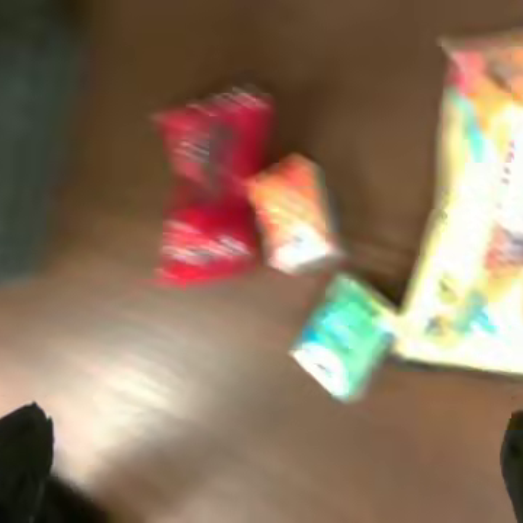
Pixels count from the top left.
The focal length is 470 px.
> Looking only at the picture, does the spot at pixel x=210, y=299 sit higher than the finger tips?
yes
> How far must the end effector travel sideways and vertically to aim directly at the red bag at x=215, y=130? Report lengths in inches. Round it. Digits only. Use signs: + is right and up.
(-2, 0)
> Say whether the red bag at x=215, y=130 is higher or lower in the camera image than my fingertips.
higher
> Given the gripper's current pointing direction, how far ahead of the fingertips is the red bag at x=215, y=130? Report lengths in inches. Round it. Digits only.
13
